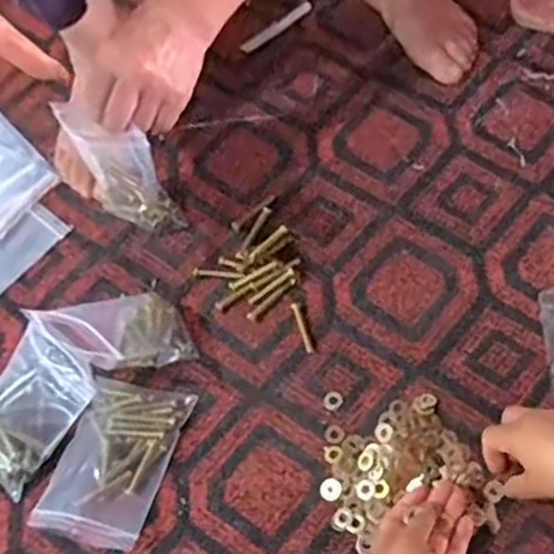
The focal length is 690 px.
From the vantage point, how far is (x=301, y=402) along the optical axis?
620mm

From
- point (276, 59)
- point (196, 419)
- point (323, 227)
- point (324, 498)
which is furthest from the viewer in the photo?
point (276, 59)

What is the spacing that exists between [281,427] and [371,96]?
384 millimetres

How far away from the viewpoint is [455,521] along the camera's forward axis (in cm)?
50.2

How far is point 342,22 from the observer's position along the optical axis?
33.65 inches

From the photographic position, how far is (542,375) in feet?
1.92

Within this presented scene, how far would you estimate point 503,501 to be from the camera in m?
0.53

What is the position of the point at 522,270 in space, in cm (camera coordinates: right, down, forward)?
(23.8, -0.7, 65.1)

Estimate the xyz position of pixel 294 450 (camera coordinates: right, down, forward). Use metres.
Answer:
(0.015, 0.154, 0.598)

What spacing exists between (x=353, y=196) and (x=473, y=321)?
0.19 metres

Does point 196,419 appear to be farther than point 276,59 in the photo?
No

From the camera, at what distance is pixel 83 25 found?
767 mm

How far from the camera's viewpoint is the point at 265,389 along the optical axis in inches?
24.95

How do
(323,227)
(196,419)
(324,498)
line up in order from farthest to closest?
1. (323,227)
2. (196,419)
3. (324,498)

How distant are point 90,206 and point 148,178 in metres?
0.11

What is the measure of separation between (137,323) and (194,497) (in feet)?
0.55

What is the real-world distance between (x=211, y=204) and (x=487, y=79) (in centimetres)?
32.6

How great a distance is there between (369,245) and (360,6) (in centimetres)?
31.7

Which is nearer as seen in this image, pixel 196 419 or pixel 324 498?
pixel 324 498

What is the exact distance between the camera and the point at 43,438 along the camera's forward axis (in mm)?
623

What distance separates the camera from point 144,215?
73.5cm

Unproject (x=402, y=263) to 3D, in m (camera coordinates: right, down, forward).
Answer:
(0.124, -0.012, 0.678)

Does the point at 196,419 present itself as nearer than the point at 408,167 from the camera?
Yes
